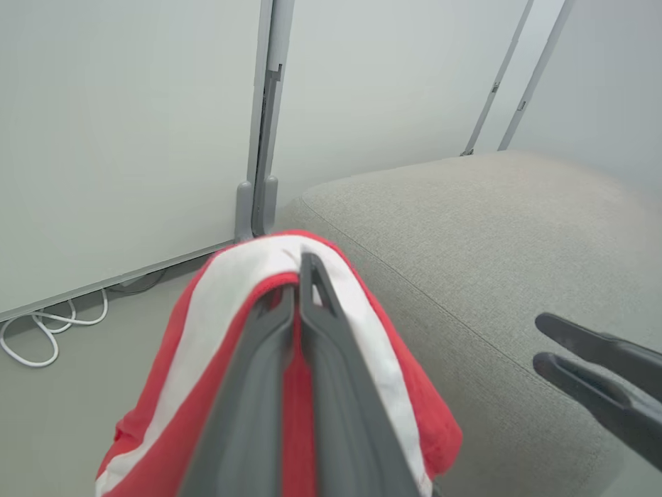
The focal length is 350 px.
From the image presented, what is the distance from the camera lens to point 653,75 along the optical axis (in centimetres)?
107.3

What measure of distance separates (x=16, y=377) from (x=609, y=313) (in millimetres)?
922

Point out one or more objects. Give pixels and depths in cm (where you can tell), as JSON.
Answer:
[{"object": "light-grey seat", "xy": [489, 237], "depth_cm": 52.7}, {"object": "clothing", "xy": [192, 365]}]

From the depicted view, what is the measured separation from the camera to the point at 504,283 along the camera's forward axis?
17.49 inches

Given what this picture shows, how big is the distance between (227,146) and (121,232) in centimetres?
28.3

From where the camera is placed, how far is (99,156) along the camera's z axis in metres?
0.560

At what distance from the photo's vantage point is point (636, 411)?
122mm

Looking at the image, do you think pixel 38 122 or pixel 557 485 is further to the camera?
pixel 38 122

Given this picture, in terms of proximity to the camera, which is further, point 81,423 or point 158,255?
point 158,255

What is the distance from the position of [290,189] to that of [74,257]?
1.743 feet

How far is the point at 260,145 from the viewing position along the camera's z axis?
80.8cm

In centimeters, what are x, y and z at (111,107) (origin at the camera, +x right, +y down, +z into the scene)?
(-36.3, -23.5, 53.6)

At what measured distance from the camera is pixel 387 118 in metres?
1.057

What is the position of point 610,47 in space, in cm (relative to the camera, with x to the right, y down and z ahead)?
(90.8, -65.1, 112.2)

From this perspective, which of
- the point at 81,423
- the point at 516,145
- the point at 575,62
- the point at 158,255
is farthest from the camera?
the point at 516,145

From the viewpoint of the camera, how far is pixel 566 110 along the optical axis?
50.01 inches

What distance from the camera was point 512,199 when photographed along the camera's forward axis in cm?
66.9

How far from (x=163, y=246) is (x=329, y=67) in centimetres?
56.9
